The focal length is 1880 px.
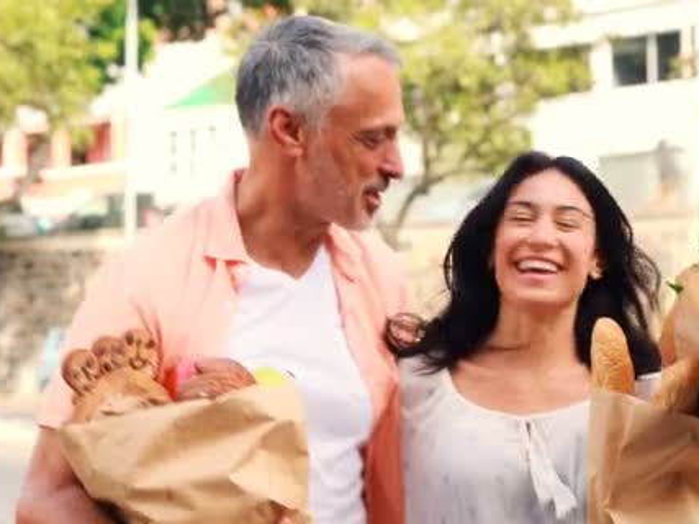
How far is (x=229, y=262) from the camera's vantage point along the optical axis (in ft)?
8.91

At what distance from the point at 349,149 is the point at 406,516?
0.59 m

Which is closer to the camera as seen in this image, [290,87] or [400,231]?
[290,87]

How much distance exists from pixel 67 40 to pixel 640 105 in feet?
21.0

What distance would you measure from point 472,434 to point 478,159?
16.5 m

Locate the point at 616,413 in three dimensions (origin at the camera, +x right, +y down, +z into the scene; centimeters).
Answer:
(33, 19, 235)

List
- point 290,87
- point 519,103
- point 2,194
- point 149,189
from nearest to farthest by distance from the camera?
point 290,87
point 519,103
point 149,189
point 2,194

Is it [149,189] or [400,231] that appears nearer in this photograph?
[400,231]

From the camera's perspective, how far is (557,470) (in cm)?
276

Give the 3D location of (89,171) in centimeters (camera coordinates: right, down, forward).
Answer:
(-414, -145, 2990)

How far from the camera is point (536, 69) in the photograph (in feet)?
61.1

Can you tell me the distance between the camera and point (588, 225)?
2887 millimetres

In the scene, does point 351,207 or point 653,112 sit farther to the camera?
point 653,112

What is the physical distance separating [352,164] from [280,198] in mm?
163

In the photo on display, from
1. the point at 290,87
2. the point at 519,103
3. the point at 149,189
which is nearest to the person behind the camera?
the point at 290,87

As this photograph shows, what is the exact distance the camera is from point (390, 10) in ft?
60.4

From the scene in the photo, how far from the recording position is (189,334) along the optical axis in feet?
8.52

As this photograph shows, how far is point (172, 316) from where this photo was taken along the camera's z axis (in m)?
2.60

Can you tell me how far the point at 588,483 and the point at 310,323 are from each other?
492 millimetres

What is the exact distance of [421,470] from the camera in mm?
2852

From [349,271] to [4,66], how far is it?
18140 millimetres

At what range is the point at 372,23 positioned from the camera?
1803 centimetres

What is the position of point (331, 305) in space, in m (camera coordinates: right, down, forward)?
(-0.03, 0.06, 2.79)
